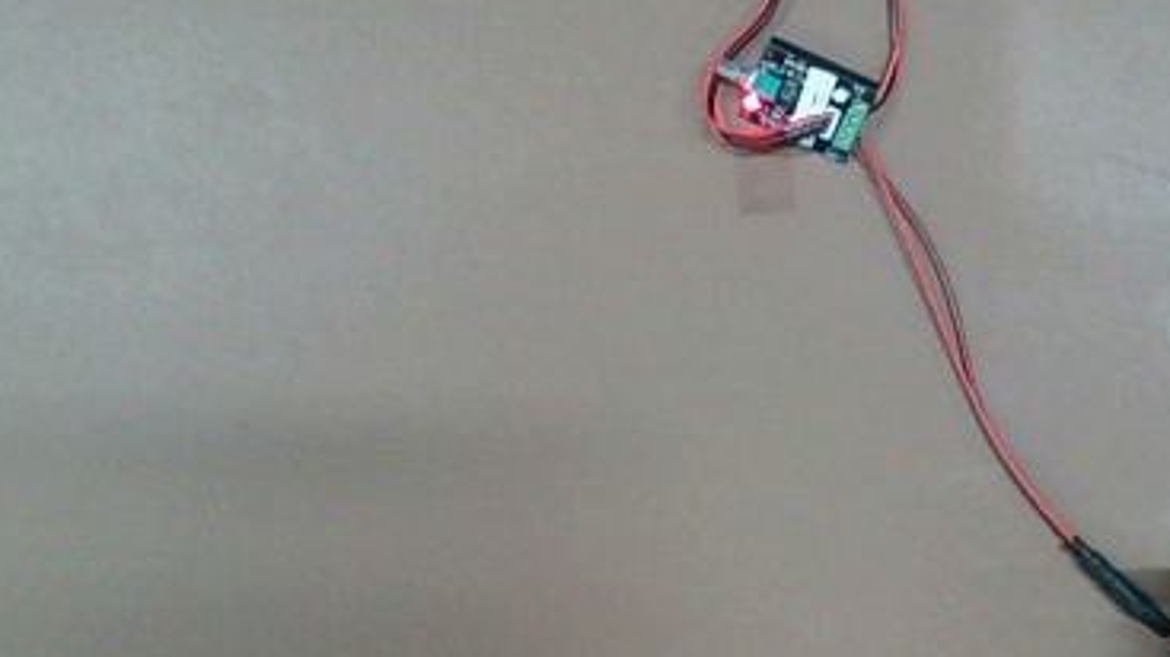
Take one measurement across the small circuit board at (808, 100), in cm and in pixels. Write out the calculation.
Real span ≈ 5.1 cm
Opposite edges: (749, 74), (862, 124)
Span in the image = √((862 - 749)² + (124 - 74)²) = 124 px
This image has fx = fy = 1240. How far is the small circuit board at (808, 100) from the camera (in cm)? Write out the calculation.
Distance = focal length · real span / span in the image = 1240 · 5.1 / 124 = 51.0 cm
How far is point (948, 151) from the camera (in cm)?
51.1
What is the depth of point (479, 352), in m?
0.532
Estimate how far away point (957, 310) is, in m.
0.519
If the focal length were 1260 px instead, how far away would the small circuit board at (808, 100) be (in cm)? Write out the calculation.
Distance = focal length · real span / span in the image = 1260 · 5.1 / 124 = 51.8 cm
